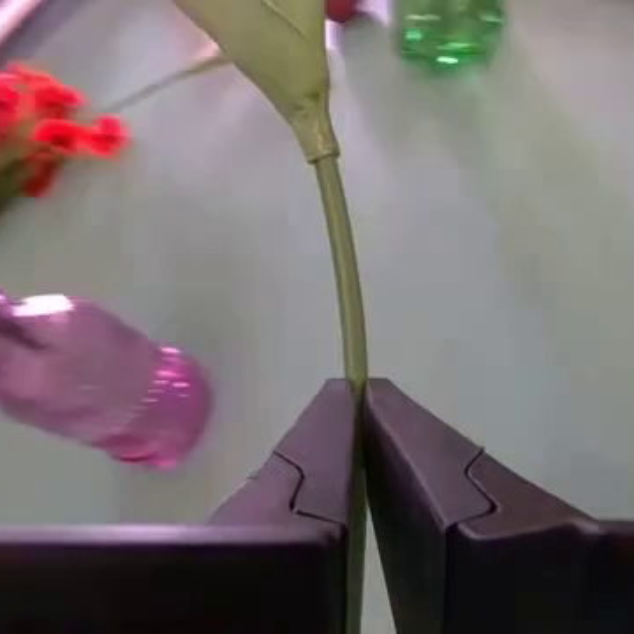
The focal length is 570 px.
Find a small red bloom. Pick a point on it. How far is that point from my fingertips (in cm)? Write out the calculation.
Where the fingertips would meet: at (368, 409), depth: about 10.9 cm
Small red bloom: at (108, 134), depth: about 44.8 cm
Forward = object depth - fingertip depth = 44.8 - 10.9 = 33.9 cm
Right of the fingertips: about -17.2 cm
Down from the fingertips: about -15.8 cm
Distance = sqrt(forward^2 + right^2 + down^2) = sqrt(33.9^2 + (-17.2)^2 + (-15.8)^2) = 41.2 cm
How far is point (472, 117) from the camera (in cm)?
32.7
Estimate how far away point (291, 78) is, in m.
0.11
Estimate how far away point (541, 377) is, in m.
0.25
